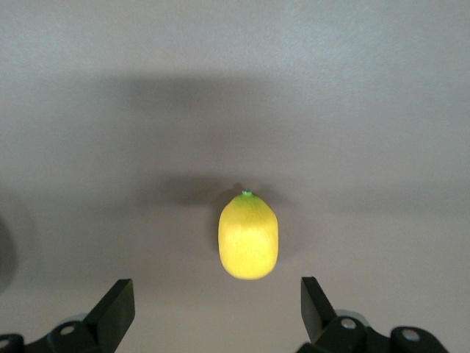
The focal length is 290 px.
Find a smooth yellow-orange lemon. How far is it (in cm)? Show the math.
Location: (248, 245)
Edge pixels: (248, 190), (248, 279)
Apparent size = 279 - 190 = 89 px
Actual size ≈ 8.4 cm
Distance from the camera = focal length * actual size / apparent size = 290 * 8.4 / 89 = 27.4 cm
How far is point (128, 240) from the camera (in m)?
0.33
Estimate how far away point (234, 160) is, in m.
0.28
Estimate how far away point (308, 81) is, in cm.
25.5
